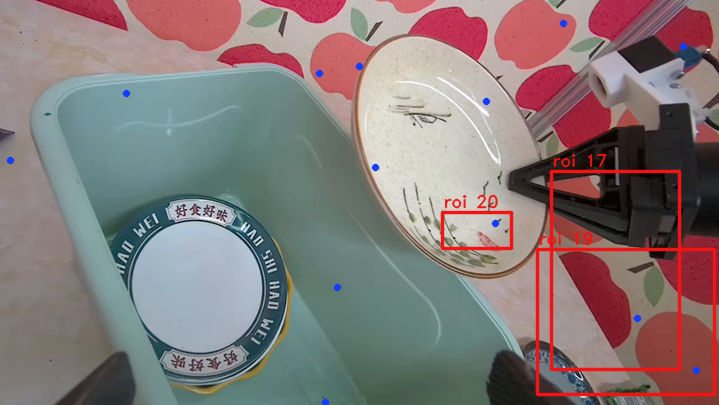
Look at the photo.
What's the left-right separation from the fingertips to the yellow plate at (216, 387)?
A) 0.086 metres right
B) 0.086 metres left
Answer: B
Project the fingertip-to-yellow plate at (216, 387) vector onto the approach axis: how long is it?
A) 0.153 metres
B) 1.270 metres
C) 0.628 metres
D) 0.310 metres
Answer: A
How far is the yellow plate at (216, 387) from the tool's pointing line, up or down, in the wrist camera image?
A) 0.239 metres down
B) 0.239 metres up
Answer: A
